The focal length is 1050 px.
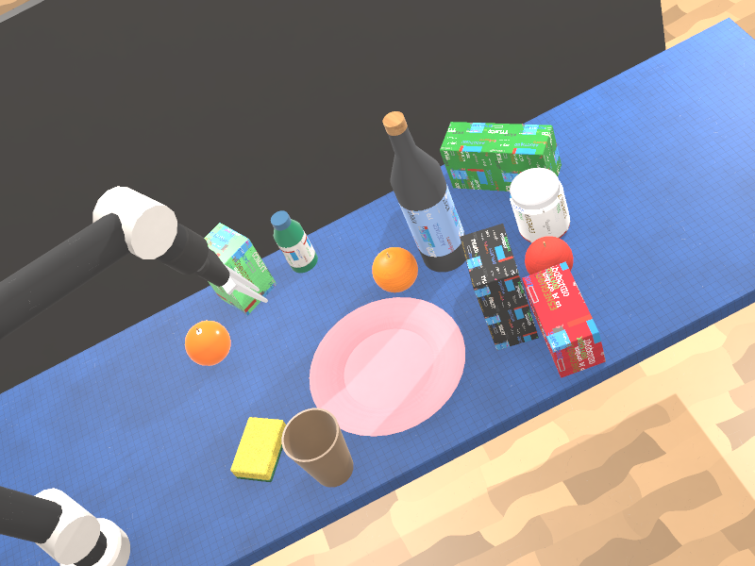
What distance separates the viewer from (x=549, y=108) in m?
2.137

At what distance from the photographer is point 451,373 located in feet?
4.932

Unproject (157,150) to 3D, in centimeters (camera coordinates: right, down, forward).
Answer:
(-39.1, -23.5, 185.6)

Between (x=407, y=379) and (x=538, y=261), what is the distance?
10.11 inches

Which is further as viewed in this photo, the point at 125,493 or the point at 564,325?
the point at 125,493

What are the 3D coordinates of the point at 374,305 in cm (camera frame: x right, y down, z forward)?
(-0.5, 3.4, 161.7)

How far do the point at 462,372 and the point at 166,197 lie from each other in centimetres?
72.4

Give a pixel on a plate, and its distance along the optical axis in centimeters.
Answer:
(388, 366), 155.4 centimeters

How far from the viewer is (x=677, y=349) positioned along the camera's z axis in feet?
7.392

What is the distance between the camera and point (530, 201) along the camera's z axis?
5.052ft

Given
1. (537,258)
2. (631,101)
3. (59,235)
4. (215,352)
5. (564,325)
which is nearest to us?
(564,325)

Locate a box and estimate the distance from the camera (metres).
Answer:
(564, 320), 1.425 metres

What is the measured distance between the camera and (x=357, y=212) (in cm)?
176.6

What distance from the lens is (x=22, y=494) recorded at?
52.84 inches

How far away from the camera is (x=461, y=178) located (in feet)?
5.597

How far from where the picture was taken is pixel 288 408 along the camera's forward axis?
1.566 metres

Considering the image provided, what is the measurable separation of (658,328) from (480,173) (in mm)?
395

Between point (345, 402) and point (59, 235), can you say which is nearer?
point (345, 402)
